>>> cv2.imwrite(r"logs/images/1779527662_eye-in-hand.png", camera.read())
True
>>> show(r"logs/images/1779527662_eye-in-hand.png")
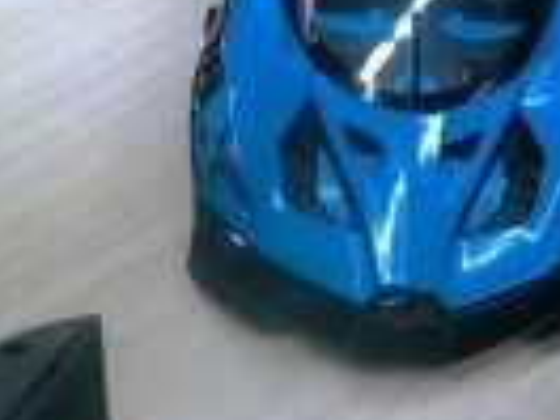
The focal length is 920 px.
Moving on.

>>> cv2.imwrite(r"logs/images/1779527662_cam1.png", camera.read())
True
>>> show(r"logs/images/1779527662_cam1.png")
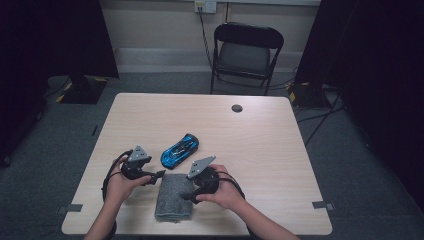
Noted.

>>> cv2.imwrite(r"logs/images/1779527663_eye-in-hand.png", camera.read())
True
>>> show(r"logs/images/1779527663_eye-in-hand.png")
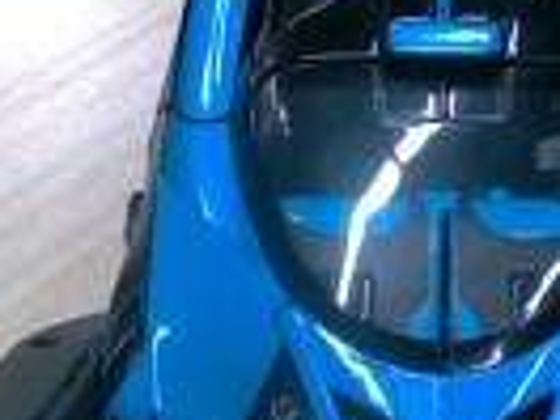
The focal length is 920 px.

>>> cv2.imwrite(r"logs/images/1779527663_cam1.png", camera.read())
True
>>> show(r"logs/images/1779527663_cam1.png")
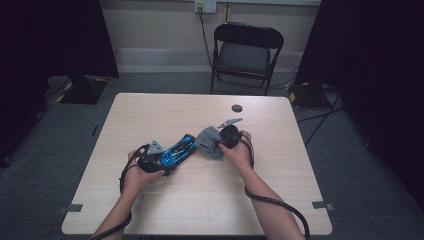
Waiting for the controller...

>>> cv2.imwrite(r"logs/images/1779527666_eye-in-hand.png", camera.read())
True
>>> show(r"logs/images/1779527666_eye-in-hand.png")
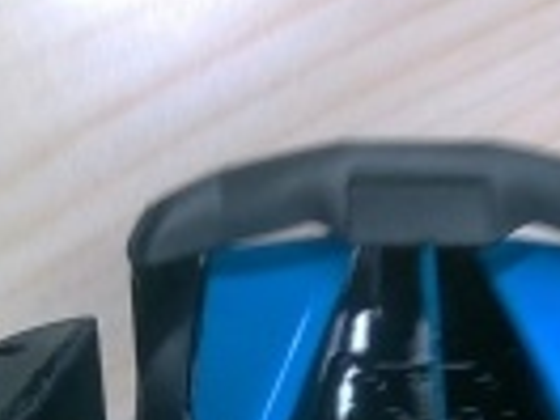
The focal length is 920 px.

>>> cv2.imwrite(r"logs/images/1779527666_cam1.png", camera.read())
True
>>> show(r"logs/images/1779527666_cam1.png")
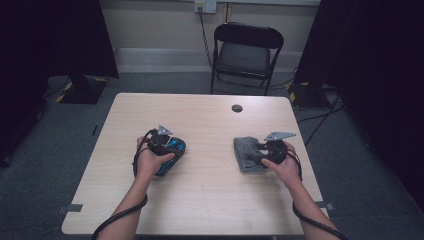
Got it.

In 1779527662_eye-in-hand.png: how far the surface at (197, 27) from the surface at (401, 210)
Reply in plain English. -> 7.7 cm or so.
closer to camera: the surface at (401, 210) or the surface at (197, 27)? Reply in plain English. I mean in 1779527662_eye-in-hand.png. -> The surface at (401, 210), it seems.
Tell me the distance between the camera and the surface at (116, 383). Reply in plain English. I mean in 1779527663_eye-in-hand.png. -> That's 8.0 cm.
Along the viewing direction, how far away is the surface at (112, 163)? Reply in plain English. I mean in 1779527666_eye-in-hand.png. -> 15.7 cm, roughly.
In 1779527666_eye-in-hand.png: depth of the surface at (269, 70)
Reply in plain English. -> Roughly 16.7 cm from the viewpoint.
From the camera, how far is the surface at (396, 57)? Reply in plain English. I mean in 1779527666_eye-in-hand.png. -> Somewhere near 16.8 cm.
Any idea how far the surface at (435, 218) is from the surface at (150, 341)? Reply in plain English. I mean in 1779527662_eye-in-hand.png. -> Estimated: 4.9 cm.
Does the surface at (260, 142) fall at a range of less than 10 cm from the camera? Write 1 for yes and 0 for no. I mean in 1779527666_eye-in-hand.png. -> 0
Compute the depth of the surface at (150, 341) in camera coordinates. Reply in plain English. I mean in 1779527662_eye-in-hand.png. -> Its depth is about 14.5 cm.
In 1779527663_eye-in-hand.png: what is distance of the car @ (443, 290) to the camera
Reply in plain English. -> 7.5 cm from the camera.
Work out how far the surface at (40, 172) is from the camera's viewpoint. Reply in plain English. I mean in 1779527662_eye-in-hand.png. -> Roughly 16.6 cm from the viewpoint.
